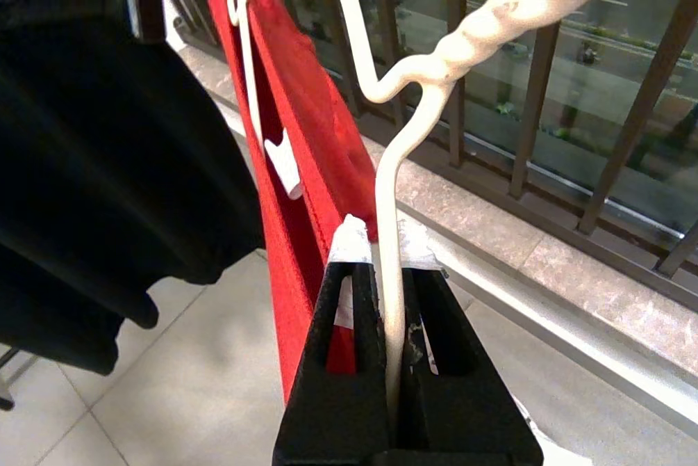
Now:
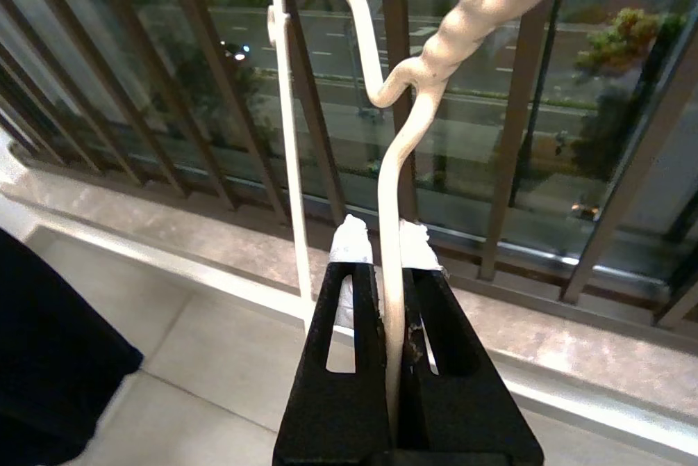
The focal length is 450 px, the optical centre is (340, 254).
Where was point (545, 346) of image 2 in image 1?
[623, 310]
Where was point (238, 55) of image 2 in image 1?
out of view
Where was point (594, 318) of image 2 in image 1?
[685, 297]
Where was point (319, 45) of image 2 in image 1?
out of view
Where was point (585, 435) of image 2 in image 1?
[639, 408]
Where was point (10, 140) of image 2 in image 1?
[176, 15]
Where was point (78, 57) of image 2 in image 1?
out of view
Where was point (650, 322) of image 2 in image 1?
out of view
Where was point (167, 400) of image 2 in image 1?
[263, 273]
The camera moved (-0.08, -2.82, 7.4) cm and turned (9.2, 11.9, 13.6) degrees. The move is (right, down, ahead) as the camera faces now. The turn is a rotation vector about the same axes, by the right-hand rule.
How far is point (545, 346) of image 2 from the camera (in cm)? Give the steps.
In image 1: (623, 310)
Lens distortion: small
Without the rotation = (623, 310) rotated by (-9.2, -11.9, -13.6) degrees = (524, 322)
Disparity in y = 322 − 346 = -24 px
Pixels from centre = 322 − 254 = 68 px
Depth = (focal length × move down − pixels from centre × move ahead) ÷ disparity = (450 × (-2.82) − 68 × 7.4) ÷ (-24) = (-1269 − 503.2) ÷ (-24) = -1772.2 ÷ (-24) = 73.8 cm
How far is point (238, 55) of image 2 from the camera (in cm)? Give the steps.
In image 1: out of view, so can't triangulate
Estimated depth ≈ 60.7 cm
